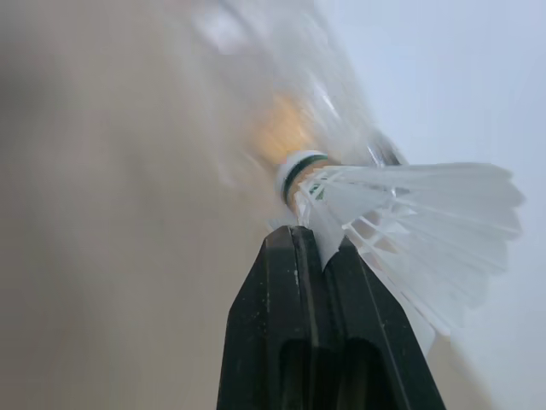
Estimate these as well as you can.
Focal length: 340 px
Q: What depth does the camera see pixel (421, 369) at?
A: 0.056 m
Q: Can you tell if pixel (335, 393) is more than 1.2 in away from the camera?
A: yep
